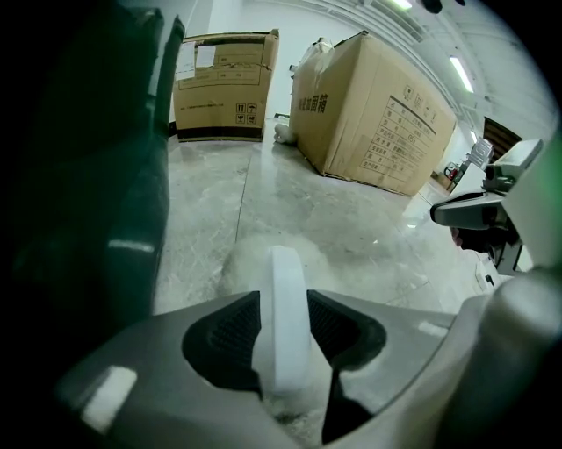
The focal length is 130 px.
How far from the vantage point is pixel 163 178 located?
0.517ft

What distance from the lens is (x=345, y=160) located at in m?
0.358

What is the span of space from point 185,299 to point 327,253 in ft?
0.672

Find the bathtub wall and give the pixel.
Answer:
(79, 219)

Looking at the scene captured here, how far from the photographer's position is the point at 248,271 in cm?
16.3

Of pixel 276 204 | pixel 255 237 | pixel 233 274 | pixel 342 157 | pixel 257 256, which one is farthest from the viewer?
pixel 342 157

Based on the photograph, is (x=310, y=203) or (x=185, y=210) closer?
(x=185, y=210)

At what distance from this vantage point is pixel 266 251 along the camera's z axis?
0.621ft

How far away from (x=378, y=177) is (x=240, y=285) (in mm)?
535

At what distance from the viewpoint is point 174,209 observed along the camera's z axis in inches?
8.37

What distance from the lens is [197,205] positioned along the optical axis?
229 mm

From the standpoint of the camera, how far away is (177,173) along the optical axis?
30.3 centimetres

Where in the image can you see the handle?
[287,325]

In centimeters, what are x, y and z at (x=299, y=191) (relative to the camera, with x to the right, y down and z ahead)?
(4.2, -8.1, 31.4)

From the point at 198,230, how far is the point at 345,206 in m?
0.316

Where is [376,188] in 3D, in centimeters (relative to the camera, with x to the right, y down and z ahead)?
(36.1, -14.3, 43.9)

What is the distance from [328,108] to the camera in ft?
0.971

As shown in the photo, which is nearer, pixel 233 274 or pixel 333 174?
pixel 233 274

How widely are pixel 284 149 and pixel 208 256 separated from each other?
55.0cm
